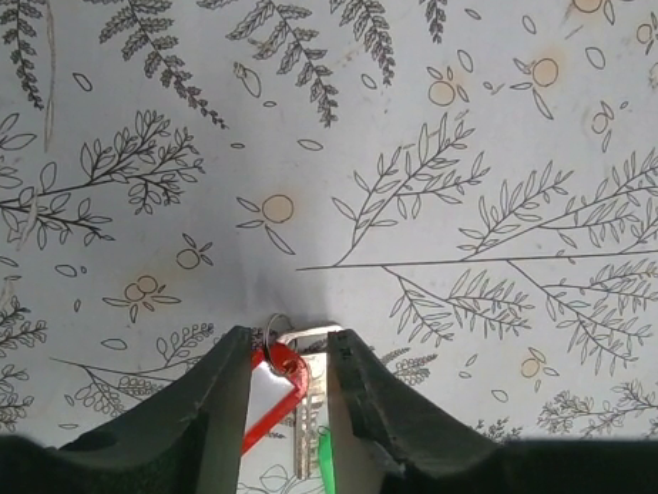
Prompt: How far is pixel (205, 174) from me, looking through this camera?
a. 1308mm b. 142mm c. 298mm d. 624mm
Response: b

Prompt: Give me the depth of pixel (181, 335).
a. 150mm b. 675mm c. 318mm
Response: a

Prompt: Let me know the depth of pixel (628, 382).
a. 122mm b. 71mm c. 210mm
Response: c

